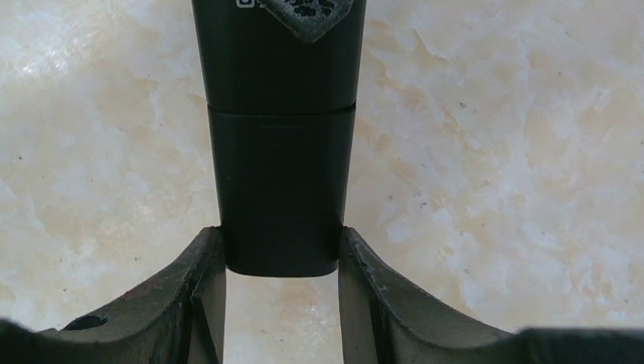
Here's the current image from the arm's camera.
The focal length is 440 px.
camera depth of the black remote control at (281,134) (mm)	116
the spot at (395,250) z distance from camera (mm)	251
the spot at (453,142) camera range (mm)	254
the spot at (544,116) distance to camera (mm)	261
